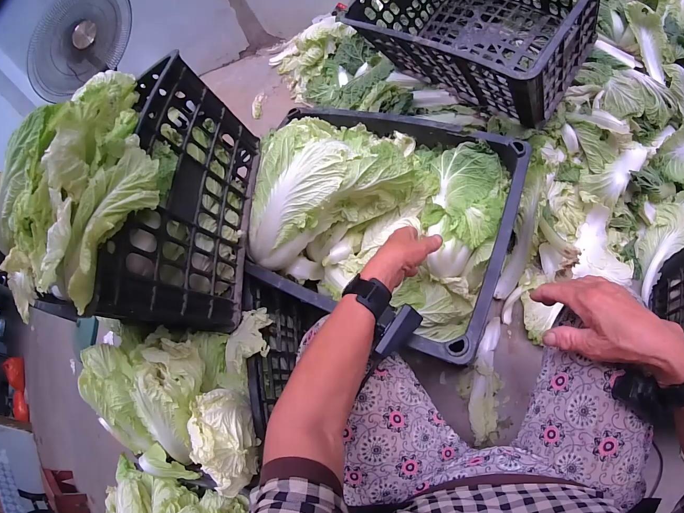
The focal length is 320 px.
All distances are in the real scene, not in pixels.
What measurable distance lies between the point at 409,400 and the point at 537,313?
33.9 cm

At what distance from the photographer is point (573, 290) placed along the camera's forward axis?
22.8cm

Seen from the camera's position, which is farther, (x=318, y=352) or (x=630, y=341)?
(x=318, y=352)

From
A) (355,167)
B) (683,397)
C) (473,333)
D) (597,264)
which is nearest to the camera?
(683,397)

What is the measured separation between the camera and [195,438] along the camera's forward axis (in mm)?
368

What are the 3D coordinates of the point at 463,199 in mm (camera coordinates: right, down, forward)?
(180, -88, 457)

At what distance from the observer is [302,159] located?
471mm

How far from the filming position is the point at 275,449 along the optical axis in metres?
0.224

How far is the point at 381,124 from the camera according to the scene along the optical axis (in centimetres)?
54.0

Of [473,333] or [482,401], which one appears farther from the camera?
[482,401]

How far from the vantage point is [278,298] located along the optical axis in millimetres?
613

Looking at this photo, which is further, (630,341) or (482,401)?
(482,401)

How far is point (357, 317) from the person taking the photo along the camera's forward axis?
0.322 metres

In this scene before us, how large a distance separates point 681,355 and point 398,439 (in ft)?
1.050

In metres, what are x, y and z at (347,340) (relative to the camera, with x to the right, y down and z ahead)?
(0.004, 0.079, 0.301)

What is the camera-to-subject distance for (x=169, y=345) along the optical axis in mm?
403

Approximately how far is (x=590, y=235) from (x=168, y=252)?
756mm

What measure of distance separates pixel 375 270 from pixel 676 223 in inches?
27.73

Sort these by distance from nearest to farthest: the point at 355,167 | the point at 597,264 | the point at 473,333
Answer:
the point at 473,333, the point at 355,167, the point at 597,264

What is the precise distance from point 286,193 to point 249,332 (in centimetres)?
21.8

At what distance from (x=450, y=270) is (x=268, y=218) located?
11.76 inches

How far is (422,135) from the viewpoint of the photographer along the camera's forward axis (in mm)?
509

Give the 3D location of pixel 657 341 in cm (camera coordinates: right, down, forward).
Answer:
(24.6, 6.8, 15.7)
